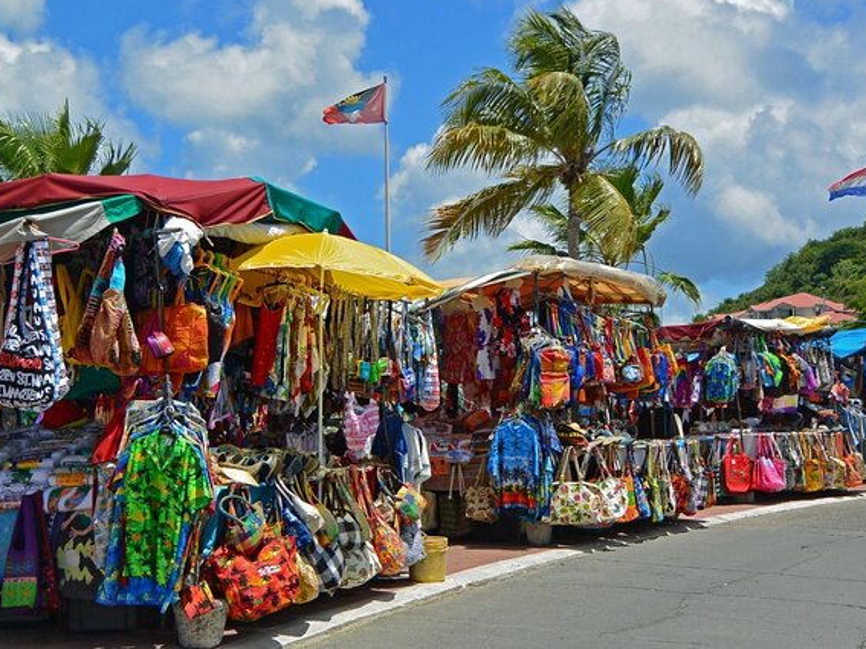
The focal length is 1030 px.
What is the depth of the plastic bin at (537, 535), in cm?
1153.1
